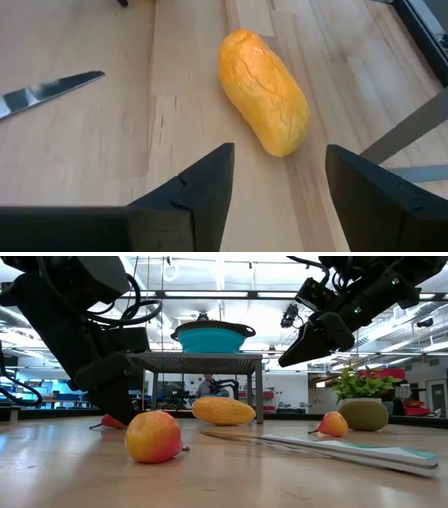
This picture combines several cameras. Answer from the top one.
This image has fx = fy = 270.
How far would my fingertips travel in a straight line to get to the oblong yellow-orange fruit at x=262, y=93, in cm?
11.0 cm
